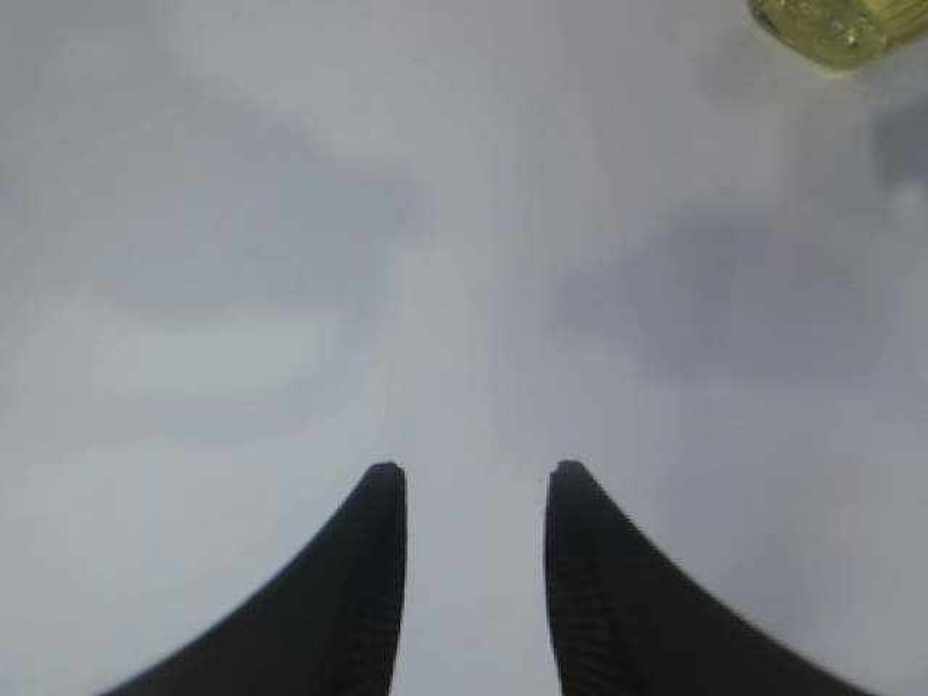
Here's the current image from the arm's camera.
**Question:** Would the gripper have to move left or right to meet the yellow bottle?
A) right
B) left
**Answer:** A

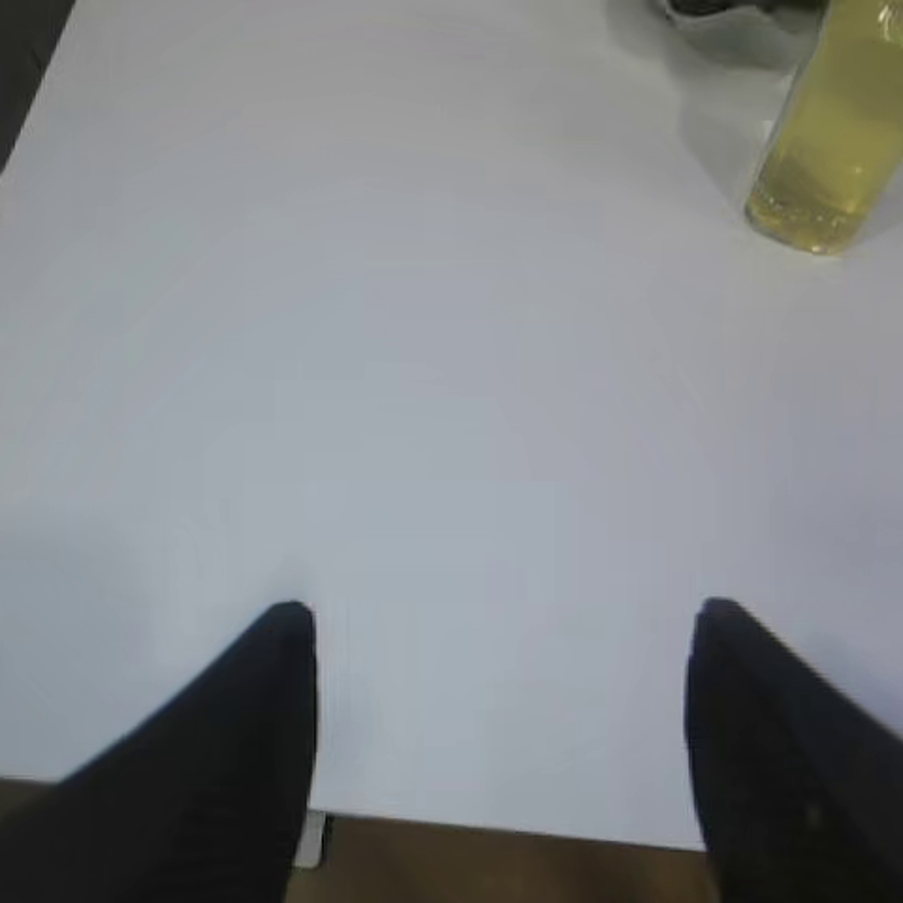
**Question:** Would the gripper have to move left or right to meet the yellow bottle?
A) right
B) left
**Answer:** A

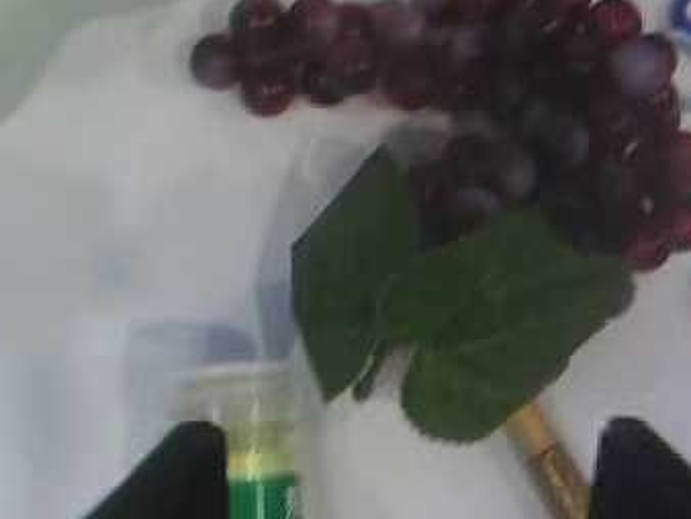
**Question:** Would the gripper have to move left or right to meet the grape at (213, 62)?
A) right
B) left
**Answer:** B

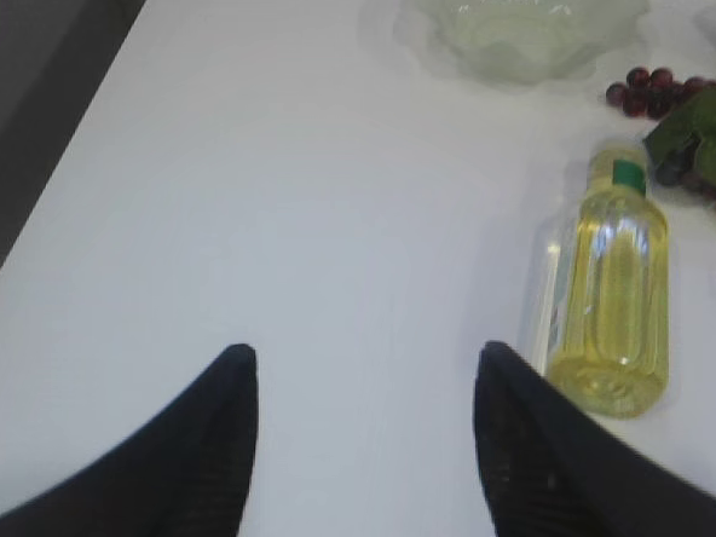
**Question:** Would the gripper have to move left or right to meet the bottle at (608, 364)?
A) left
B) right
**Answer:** B

